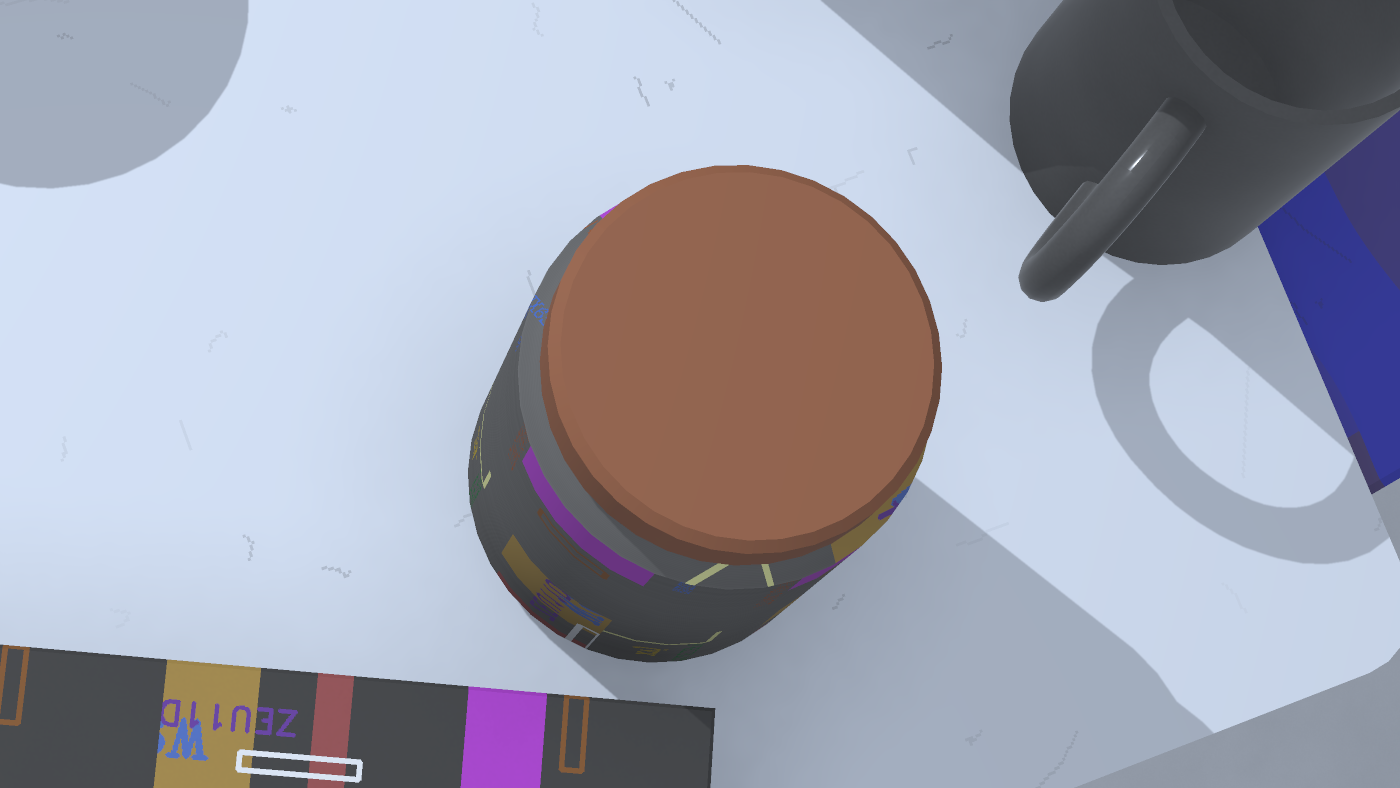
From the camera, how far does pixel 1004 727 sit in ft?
2.117

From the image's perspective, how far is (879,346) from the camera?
0.541 metres

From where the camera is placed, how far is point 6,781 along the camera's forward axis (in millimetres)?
571

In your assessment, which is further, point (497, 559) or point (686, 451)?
point (497, 559)

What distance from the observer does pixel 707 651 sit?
0.625m

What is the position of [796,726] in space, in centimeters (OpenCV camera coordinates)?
(2.0, 7.0, 63.7)

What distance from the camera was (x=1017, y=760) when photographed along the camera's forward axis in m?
0.644

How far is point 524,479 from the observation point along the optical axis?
0.562 metres

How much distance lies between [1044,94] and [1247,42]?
64mm

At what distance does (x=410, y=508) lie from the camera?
63.4cm

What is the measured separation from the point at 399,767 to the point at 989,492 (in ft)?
0.491

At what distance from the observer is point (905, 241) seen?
0.668m

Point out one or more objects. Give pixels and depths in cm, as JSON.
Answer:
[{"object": "jar", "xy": [703, 412], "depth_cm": 53.2}]

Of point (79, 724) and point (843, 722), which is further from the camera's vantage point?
point (843, 722)

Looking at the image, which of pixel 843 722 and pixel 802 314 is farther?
pixel 843 722

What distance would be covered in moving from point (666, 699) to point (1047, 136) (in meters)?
0.147

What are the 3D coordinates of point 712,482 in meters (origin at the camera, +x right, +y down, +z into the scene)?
(0.002, 0.015, 0.529)

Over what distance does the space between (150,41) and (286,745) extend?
0.162 m
